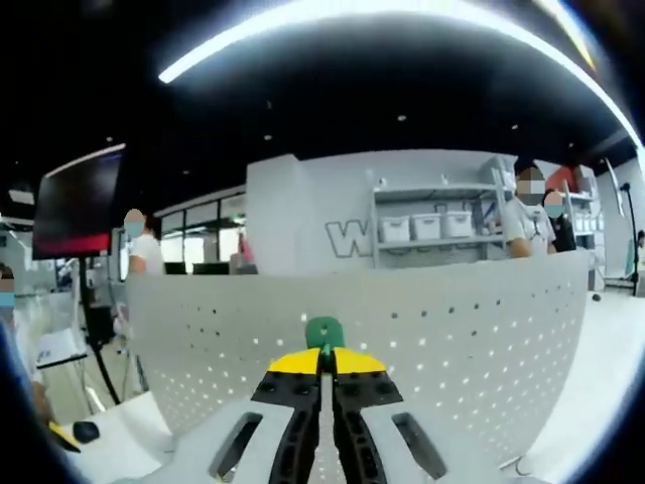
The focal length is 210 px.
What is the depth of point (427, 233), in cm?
193.4
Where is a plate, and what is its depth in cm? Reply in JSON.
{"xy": [484, 343], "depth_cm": 14.5}
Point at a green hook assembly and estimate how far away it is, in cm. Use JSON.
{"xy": [325, 331], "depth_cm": 13.0}
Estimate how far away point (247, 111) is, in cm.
192.3
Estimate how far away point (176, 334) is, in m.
0.21
